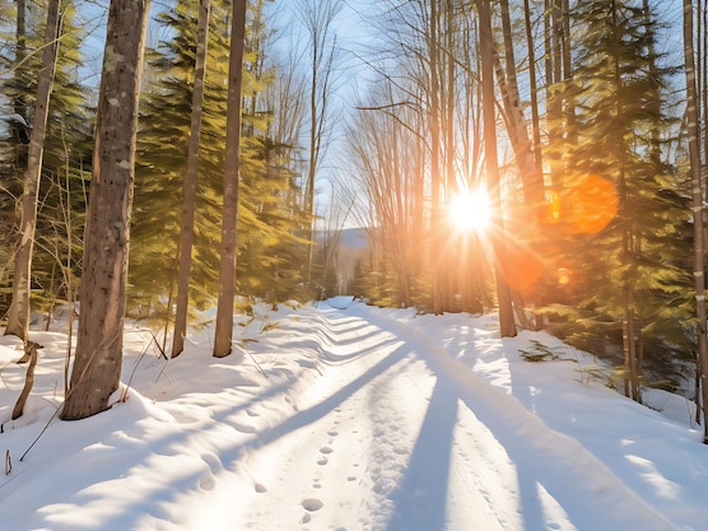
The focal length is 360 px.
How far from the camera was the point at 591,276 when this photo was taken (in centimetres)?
542

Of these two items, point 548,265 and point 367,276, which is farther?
point 367,276

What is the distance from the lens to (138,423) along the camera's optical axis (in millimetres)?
3113

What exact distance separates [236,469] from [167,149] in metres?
6.05

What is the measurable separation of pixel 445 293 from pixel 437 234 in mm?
2749

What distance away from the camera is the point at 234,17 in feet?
20.2

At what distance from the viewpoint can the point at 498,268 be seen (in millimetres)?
8590

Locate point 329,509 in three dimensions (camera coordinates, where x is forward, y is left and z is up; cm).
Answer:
(261, 18, -179)

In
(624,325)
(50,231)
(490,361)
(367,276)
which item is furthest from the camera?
(367,276)

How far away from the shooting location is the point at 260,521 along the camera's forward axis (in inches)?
98.0

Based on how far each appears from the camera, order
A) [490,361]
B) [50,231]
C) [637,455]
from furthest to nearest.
[50,231] → [490,361] → [637,455]

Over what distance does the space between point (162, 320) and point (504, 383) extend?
6241 millimetres

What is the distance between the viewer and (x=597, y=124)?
522 cm

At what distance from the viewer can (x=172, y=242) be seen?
23.3 ft

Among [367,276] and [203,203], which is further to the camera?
[367,276]

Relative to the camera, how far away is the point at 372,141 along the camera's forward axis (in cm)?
2132

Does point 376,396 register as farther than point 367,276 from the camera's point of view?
No

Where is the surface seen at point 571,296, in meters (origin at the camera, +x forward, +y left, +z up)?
(7.18, -4.46, -0.63)

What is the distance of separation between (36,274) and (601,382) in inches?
430

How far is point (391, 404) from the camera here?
5.01m

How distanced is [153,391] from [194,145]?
4.02 metres

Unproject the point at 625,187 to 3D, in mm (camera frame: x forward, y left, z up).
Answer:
(4947, -3863, 1103)

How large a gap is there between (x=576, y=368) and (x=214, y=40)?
30.5 ft
